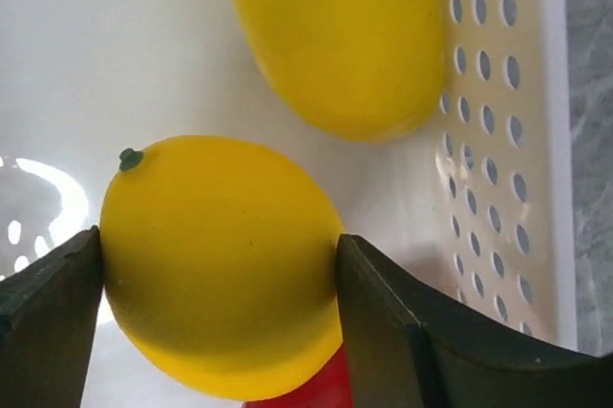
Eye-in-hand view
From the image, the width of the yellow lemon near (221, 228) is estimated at 56 millimetres.
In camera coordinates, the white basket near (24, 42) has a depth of 201 millimetres.
